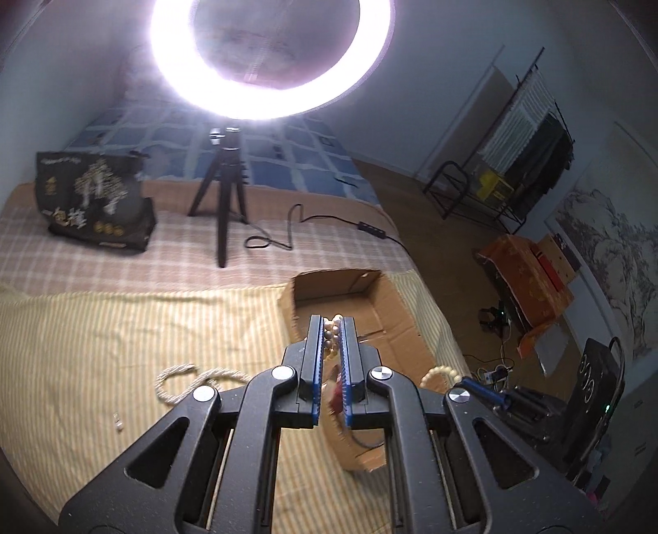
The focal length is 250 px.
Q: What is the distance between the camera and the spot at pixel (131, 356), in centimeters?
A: 21.7 cm from the camera.
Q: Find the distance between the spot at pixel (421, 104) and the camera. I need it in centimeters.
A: The spot at pixel (421, 104) sits about 156.4 cm away.
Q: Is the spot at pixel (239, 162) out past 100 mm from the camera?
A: Yes.
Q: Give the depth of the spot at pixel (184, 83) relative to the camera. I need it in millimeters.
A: Estimated at 188 mm.
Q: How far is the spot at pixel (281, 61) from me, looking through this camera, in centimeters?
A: I'd say 21.7 cm.
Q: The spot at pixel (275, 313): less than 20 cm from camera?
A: No.
